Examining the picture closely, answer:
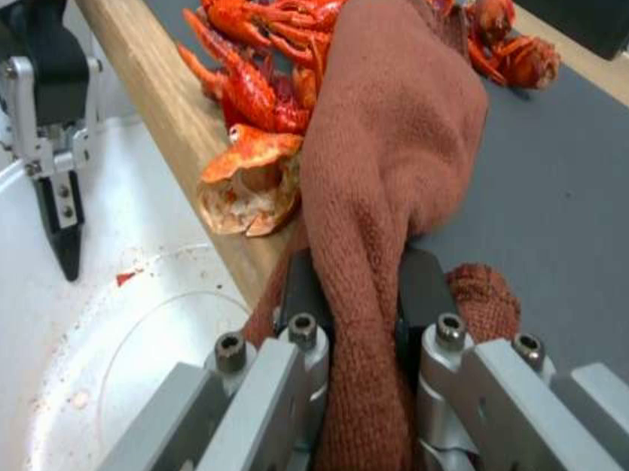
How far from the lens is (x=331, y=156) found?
0.109 metres

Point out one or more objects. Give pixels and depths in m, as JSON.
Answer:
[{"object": "white container", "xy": [51, 351], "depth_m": 0.262}, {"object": "red-orange shrimp", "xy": [263, 95], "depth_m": 0.166}, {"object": "rust-red towel", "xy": [392, 133], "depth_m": 0.129}]

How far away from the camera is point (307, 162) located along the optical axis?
0.369 ft

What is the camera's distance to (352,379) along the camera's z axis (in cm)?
9.0

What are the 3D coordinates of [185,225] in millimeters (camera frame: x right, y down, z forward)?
(-109, -6, 315)

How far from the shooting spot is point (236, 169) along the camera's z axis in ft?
0.483

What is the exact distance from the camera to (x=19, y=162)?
25.3cm

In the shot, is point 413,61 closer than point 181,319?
Yes

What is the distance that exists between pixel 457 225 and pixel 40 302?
0.921 feet

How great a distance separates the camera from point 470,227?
8.11 inches

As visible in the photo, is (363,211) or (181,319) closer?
(363,211)

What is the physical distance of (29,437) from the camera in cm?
23.6

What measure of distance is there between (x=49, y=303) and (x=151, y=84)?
15.9cm

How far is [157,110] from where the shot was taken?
0.626 ft

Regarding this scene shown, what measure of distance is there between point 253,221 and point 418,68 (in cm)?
7.9

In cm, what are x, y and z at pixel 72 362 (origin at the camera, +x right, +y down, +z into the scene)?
(-17.2, 6.8, 26.5)

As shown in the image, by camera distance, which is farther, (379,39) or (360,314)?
(379,39)

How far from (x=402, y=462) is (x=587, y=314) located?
0.541 feet
